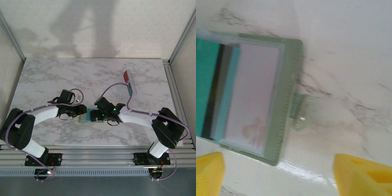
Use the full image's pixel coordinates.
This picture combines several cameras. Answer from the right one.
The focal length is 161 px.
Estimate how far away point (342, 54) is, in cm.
12.0
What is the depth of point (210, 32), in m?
0.152
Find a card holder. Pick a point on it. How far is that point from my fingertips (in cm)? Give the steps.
Where the fingertips would meet: pixel (278, 161), depth ≈ 9.3 cm
Card holder: pixel (288, 102), depth ≈ 12.6 cm
Forward = object depth - fingertip depth = 12.6 - 9.3 = 3.3 cm
Right of the fingertips ≈ 0.8 cm
Down from the fingertips ≈ -3.3 cm
Distance = √(forward² + right² + down²) = √(3.3² + 0.8² + (-3.3)²) = 4.7 cm
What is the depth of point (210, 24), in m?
0.152
